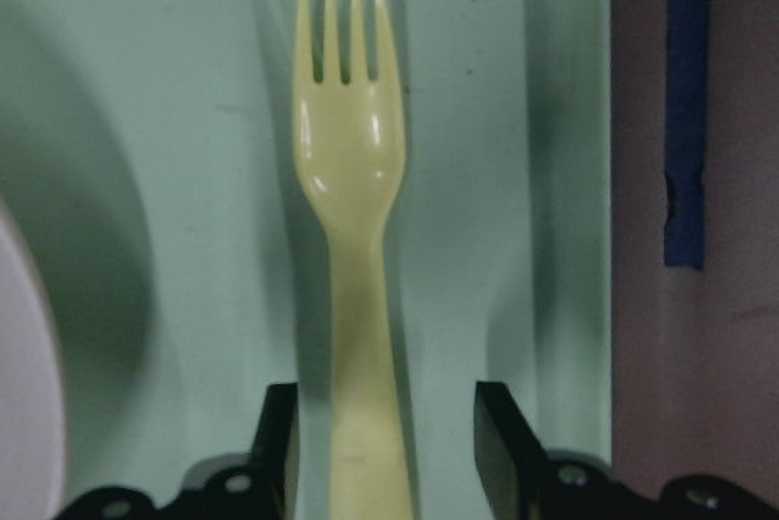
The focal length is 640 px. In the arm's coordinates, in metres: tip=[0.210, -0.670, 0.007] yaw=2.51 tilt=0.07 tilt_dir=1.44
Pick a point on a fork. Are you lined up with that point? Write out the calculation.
Fork: at (348, 147)
Where the gripper would land: (385, 415)
Error right in the image ≈ -0.009 m
Error up in the image ≈ 0.069 m
Image right, in the arm's axes = (cos(yaw), sin(yaw)) = (cos(2.51), sin(2.51)) = (-0.807, 0.590)
Image up, in the arm's axes = (-sin(yaw), cos(yaw)) = (-0.590, -0.807)
Move = error right × image right + error up × image up = -0.009 × (-0.807, 0.590) + 0.069 × (-0.590, -0.807) = (-0.033, -0.061) m
Target = tip + move = (0.210, -0.670) + (-0.033, -0.061) = (0.177, -0.731) m
Distance to move = √((-0.033)² + (-0.061)²) = 0.069 m
Lined up (within 0.02 m)? 0.069 ≥ 0.02, so no
